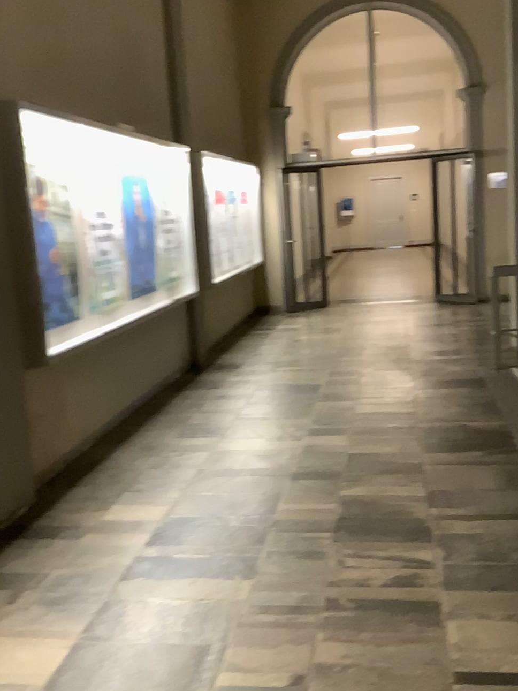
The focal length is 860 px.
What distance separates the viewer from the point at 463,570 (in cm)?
355

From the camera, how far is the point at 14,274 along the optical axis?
14.7 ft

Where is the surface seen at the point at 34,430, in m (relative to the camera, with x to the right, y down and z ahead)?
(-1.23, 0.47, 4.67)

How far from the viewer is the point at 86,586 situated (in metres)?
3.64

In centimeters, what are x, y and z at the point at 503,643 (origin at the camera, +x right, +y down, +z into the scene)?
(84, 102, 296)

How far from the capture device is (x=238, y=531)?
4158 mm

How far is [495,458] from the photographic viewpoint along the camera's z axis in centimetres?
488

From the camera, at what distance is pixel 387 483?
469 cm

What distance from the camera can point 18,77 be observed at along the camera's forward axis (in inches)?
182

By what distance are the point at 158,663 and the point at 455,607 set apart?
1124 mm

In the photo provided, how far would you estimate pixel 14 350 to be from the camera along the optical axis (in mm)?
4485

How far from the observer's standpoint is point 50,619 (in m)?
3.36

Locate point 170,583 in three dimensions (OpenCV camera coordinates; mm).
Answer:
(-374, 1004, 3626)

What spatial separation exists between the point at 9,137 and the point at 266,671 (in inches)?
119
